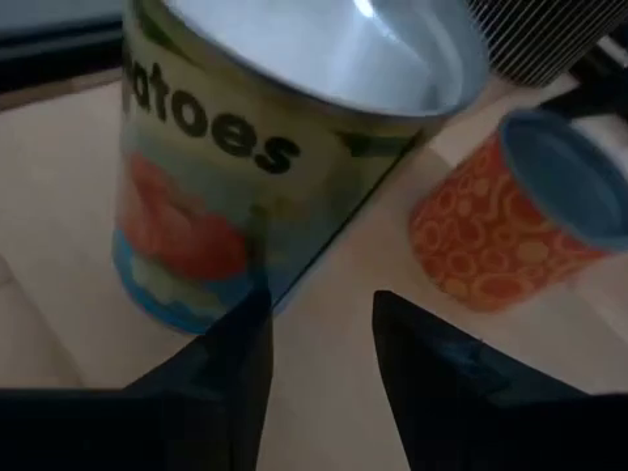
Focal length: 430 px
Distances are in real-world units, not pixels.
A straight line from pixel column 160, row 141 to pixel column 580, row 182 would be six inches long.
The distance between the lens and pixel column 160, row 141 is three inches.
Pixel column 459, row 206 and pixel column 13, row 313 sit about seven inches from each other.
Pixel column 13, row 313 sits six inches from the camera.
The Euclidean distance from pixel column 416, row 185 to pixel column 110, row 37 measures seven inches.
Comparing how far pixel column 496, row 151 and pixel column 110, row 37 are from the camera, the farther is pixel column 110, row 37.
